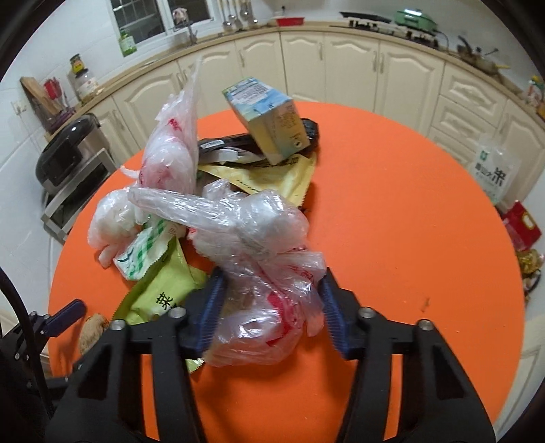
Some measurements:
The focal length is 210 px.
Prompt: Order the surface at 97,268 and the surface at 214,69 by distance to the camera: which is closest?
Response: The surface at 97,268 is nearer.

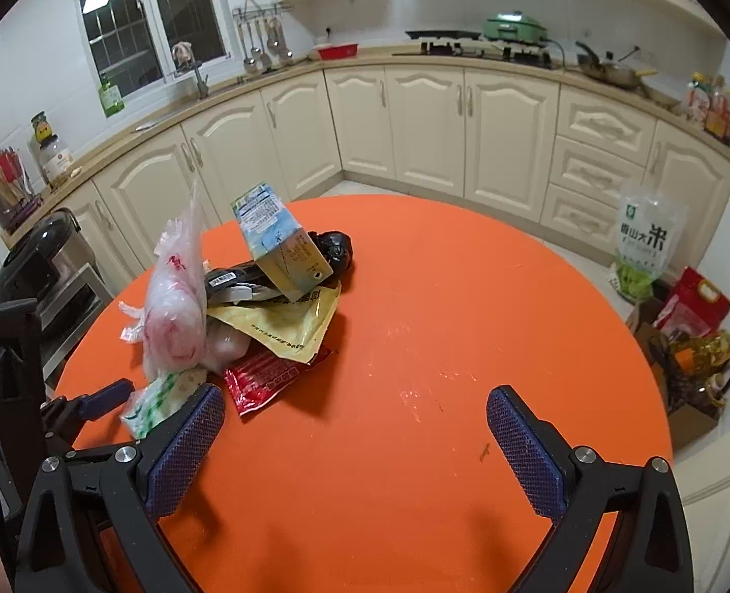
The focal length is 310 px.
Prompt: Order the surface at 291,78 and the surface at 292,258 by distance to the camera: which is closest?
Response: The surface at 292,258 is nearer.

